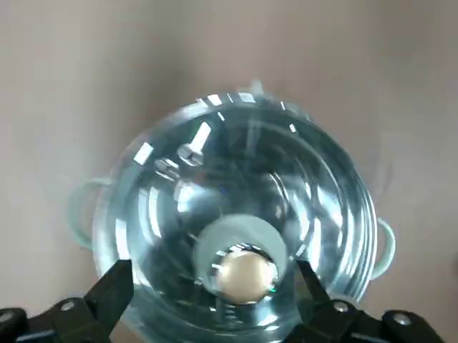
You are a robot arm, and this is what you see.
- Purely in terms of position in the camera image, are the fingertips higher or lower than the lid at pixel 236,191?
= lower
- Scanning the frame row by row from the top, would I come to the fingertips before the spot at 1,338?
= yes
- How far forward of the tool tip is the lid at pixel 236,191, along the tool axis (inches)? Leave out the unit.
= 5.2
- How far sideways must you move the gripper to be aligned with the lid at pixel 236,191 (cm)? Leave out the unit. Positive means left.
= -1.2
